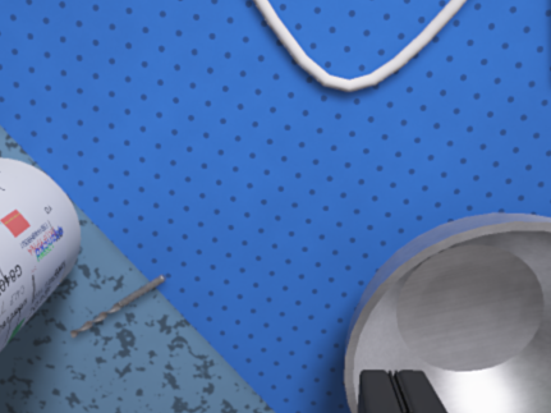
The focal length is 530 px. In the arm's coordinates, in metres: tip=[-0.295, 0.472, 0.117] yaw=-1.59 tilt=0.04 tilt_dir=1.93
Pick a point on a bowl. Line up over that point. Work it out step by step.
Bowl: pixel (522, 338)
Spot straight below the gripper: (368, 313)
Offset right in the image: about 0.065 m
Offset up in the image: about -0.018 m
Image right, in the arm's axes = (cos(yaw), sin(yaw)) = (cos(-1.59), sin(-1.59)) = (-0.019, -1.000)
Image up, in the arm's axes = (-sin(yaw), cos(yaw)) = (1.000, -0.019)
Move = offset right * image right + offset up * image up = 0.065 * (-0.019, -1.000) + (-0.018) * (1.000, -0.019) = (-0.019, -0.065) m
Goal = tip + move = (-0.295, 0.472) + (-0.019, -0.065) = (-0.314, 0.407) m
Distance to move = sqrt((-0.019)^2 + (-0.065)^2) = 0.068 m
Lined up before the move (within 0.02 m)? 0.068 >= 0.02, so no
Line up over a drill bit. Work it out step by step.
Drill bit: pixel (122, 303)
Spot straight below the gripper: (368, 313)
Offset right in the image: about -0.101 m
Offset up in the image: about -0.009 m
Image right, in the arm's axes = (cos(yaw), sin(yaw)) = (cos(-1.59), sin(-1.59)) = (-0.019, -1.000)
Image up, in the arm's axes = (-sin(yaw), cos(yaw)) = (1.000, -0.019)
Move = offset right * image right + offset up * image up = -0.101 * (-0.019, -1.000) + (-0.009) * (1.000, -0.019) = (-0.007, 0.101) m
Goal = tip + move = (-0.295, 0.472) + (-0.007, 0.101) = (-0.302, 0.573) m
Distance to move = sqrt((-0.007)^2 + 0.101^2) = 0.101 m
Lined up before the move (within 0.02 m)? 0.101 >= 0.02, so no
